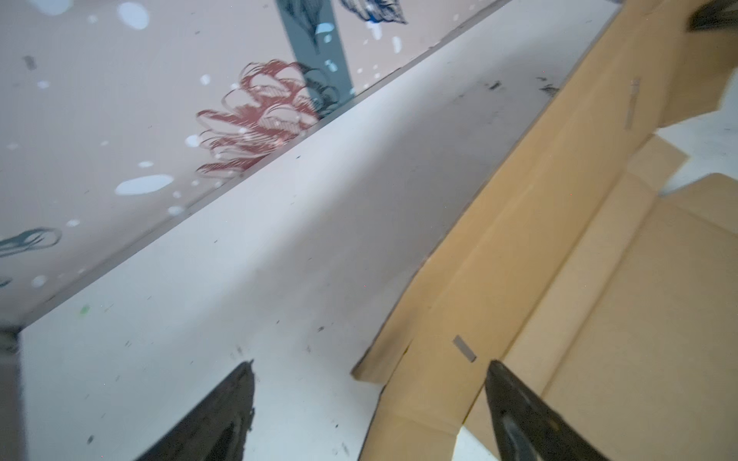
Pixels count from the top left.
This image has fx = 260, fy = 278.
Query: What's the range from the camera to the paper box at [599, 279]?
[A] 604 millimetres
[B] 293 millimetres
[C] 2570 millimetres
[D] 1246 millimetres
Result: B
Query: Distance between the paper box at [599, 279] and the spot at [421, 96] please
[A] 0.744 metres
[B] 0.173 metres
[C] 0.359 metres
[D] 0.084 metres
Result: C
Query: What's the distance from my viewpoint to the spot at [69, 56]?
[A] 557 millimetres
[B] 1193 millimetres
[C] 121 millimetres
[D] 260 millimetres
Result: D
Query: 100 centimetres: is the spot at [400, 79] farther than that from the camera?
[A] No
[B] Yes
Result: A
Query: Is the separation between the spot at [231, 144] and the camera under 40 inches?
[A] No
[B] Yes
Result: B
